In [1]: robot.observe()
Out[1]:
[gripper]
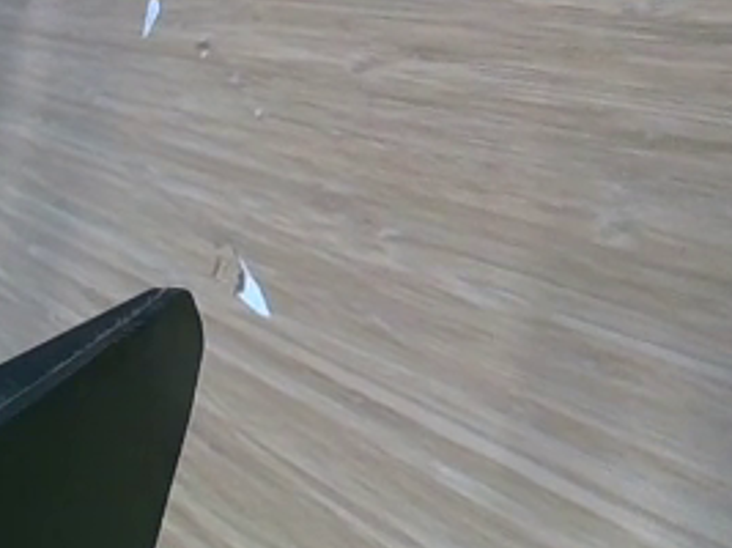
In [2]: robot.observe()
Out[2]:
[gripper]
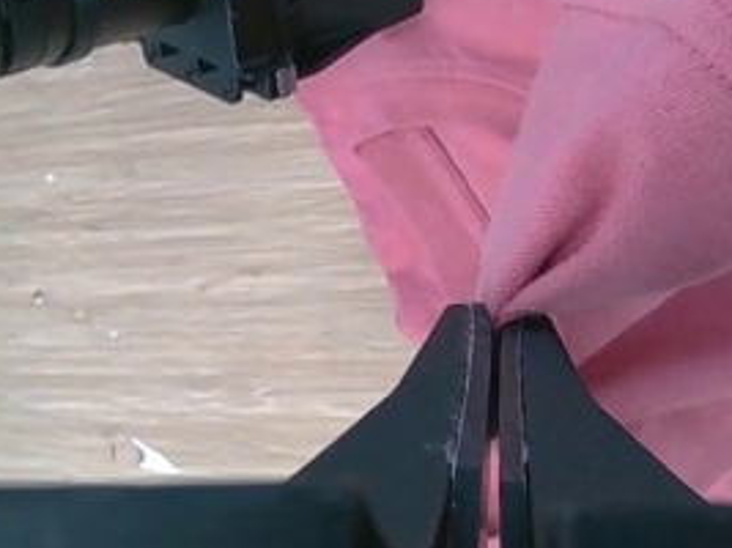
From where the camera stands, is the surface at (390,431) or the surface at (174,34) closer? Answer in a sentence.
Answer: The surface at (390,431) is nearer.
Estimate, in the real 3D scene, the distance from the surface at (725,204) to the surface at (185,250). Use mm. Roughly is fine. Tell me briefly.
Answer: Estimated: 348 mm.
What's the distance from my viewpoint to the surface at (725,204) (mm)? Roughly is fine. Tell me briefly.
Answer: Around 142 mm.
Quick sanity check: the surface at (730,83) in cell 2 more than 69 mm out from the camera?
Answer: yep
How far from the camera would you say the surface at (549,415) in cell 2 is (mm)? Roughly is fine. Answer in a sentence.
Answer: The depth is 98 mm.
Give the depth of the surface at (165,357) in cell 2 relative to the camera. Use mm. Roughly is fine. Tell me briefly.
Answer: About 476 mm from the camera.
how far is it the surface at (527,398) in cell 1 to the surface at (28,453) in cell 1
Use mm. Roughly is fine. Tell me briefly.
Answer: Roughly 154 mm in a straight line.
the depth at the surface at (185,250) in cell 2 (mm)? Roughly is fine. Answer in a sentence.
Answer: The depth is 467 mm.
